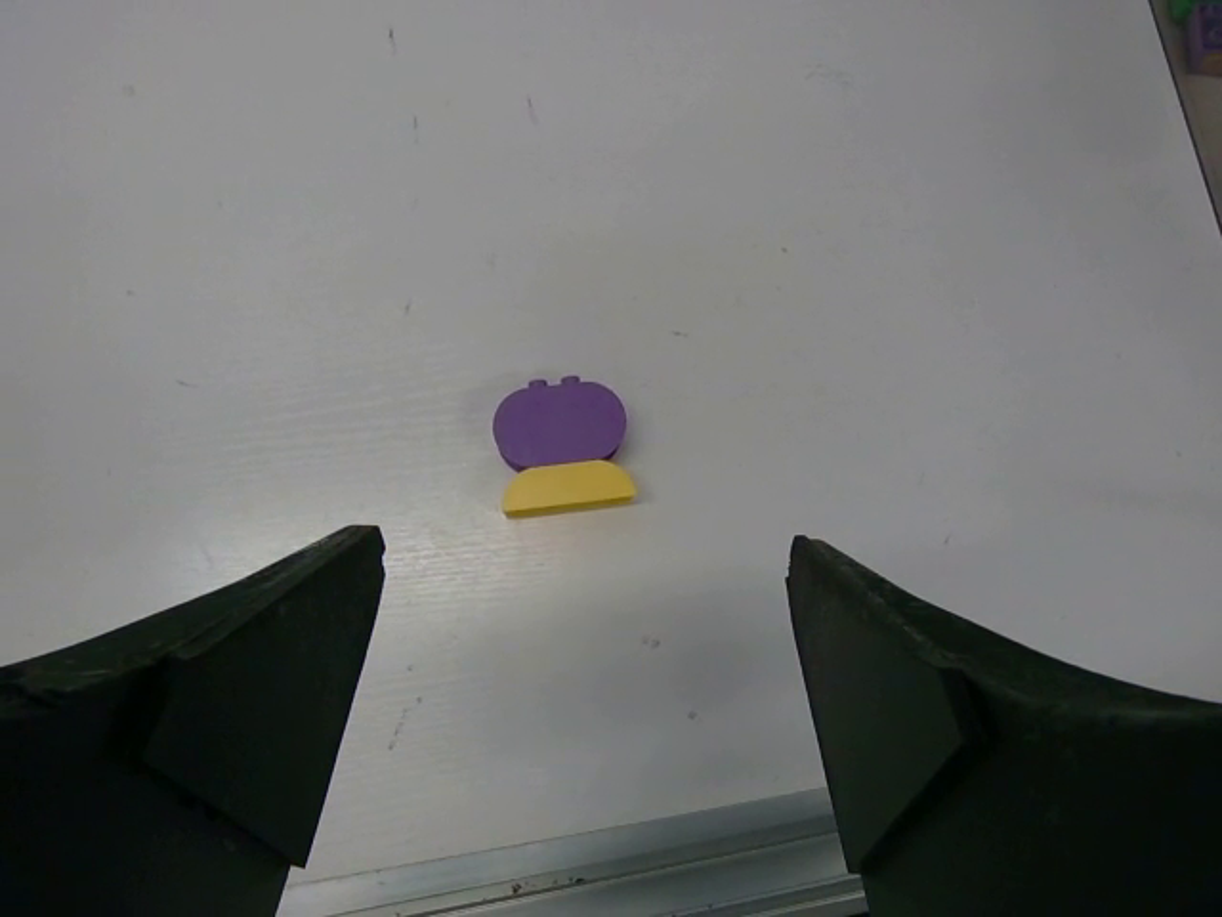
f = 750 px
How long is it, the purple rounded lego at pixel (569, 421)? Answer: ~63 millimetres.
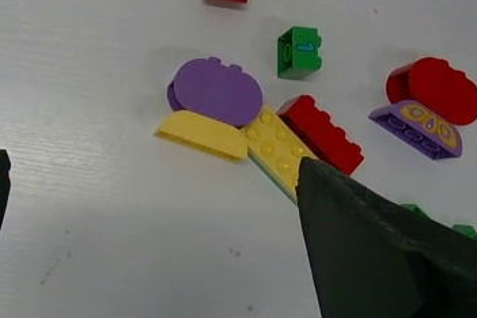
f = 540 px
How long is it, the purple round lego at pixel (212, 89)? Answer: ~63 millimetres.
